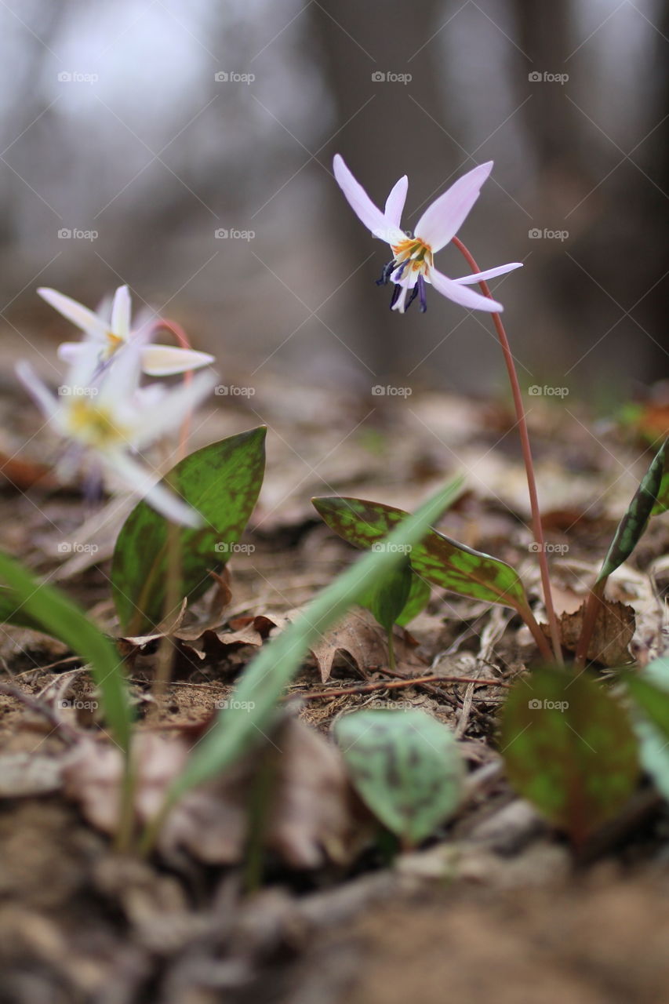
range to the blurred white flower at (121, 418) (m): 0.198
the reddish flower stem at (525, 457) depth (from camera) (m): 0.237
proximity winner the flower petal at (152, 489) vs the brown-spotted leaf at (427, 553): flower petal
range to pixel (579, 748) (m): 0.164
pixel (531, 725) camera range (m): 0.163
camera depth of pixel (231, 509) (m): 0.264
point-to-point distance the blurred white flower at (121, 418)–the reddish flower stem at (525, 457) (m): 0.104
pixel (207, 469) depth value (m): 0.260
